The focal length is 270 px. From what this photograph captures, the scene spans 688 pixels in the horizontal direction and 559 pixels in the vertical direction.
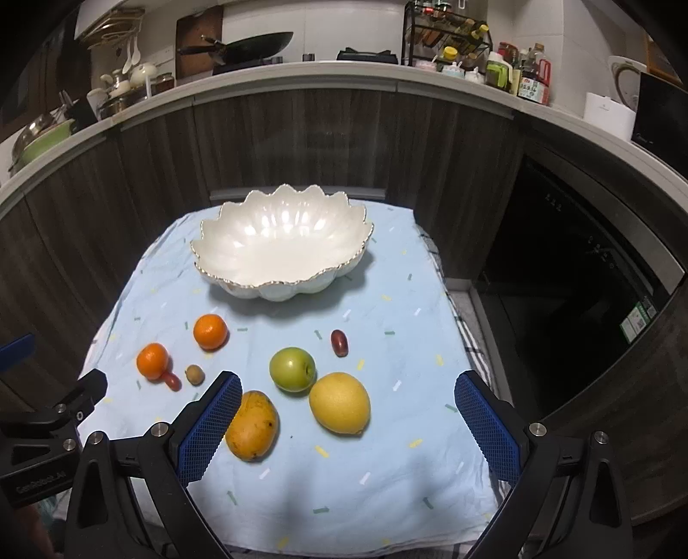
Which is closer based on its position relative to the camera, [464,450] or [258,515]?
[258,515]

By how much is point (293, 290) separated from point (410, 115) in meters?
0.586

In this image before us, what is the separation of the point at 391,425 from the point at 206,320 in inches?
9.61

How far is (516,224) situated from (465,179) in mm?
204

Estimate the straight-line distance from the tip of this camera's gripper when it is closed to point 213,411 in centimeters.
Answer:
7.0

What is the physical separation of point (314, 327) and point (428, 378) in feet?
0.500

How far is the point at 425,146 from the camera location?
0.633 m

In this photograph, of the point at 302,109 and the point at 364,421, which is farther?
the point at 302,109

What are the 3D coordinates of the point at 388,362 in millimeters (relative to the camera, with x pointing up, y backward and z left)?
(-76, -299, -46)

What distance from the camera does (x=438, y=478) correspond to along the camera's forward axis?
199 mm

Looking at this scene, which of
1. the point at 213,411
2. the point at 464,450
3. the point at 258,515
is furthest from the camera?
the point at 464,450

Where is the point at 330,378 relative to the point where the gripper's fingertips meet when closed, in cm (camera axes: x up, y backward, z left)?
(-3.9, -10.8, 1.7)

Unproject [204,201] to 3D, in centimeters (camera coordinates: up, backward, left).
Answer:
(32.5, -77.2, 48.7)

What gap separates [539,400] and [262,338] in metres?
0.675

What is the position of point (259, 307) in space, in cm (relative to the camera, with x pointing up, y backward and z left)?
(-1.5, -35.5, 12.3)

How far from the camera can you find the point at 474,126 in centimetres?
56.7

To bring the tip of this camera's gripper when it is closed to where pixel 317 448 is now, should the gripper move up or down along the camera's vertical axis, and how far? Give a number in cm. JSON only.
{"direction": "down", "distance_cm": 11.1}

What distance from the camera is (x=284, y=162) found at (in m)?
0.689

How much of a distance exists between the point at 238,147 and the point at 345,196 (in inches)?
17.77

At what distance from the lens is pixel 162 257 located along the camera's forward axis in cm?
41.7

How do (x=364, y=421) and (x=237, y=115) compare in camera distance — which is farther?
(x=237, y=115)

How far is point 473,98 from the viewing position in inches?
19.97

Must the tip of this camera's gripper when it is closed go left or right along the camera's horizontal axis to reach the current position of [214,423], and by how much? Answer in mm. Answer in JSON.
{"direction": "left", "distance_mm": 49}

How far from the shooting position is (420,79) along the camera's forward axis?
0.480 metres

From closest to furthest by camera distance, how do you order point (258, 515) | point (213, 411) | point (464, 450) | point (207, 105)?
point (213, 411), point (258, 515), point (464, 450), point (207, 105)

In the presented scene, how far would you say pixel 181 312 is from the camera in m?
0.336

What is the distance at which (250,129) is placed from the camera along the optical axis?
60.5 centimetres
